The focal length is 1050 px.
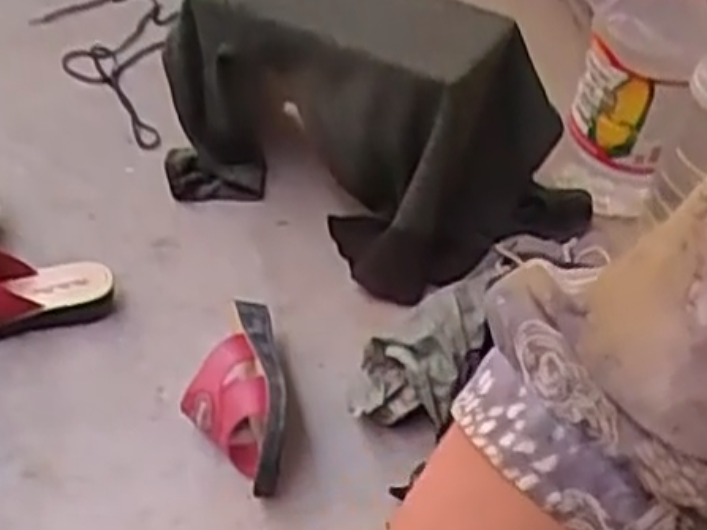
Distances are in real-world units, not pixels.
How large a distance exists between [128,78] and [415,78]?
0.543 m

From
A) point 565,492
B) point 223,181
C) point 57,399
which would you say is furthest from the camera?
point 223,181

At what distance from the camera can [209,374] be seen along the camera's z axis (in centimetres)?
99.6

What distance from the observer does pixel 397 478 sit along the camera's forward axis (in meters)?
0.977

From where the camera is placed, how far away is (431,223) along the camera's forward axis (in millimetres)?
1241

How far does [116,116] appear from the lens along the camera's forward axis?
1.488 metres

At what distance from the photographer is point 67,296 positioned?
3.640 feet

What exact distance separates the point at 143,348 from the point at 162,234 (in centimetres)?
22.7

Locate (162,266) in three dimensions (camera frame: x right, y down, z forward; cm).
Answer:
(-22.3, 0.2, 123.4)

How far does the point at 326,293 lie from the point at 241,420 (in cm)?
29.1

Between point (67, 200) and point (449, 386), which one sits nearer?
point (449, 386)

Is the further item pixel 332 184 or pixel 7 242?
pixel 332 184

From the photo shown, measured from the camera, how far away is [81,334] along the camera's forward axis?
3.644 ft

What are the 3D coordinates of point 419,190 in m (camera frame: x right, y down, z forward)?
(0.074, -0.083, 1.165)

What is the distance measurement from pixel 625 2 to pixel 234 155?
0.555 meters

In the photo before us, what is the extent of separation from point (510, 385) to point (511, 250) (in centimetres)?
90.6

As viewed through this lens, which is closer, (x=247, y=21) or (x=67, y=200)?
(x=247, y=21)

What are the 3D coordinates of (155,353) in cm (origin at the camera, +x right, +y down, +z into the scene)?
(-20.6, 9.2, 109.8)

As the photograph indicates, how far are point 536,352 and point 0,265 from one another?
90.7 centimetres

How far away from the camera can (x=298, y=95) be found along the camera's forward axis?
1.357m

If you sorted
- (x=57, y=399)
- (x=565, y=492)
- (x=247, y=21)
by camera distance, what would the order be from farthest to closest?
(x=247, y=21) → (x=57, y=399) → (x=565, y=492)

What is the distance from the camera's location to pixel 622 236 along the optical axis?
53.51 inches

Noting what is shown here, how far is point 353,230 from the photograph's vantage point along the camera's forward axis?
1.329 m
